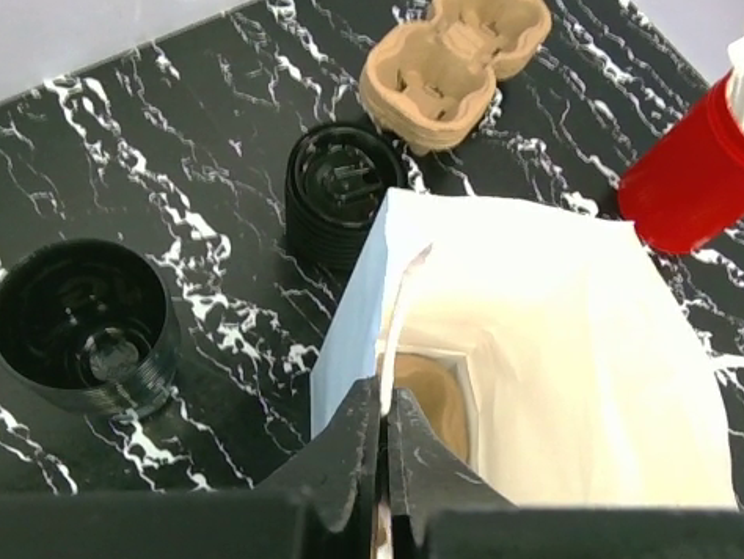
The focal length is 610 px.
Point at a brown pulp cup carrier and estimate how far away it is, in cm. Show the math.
Location: (430, 74)
Endpoints: (413, 22), (495, 90)
Span in pixels = sqrt((495 - 413)^2 + (90 - 22)^2) = 107 px
Actual span ≈ 9.7 cm
Depth = focal length * actual span / span in pixels = 610 * 9.7 / 107 = 55.3 cm
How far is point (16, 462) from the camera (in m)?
0.417
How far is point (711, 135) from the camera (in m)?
0.490
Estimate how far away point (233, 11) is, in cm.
58.5
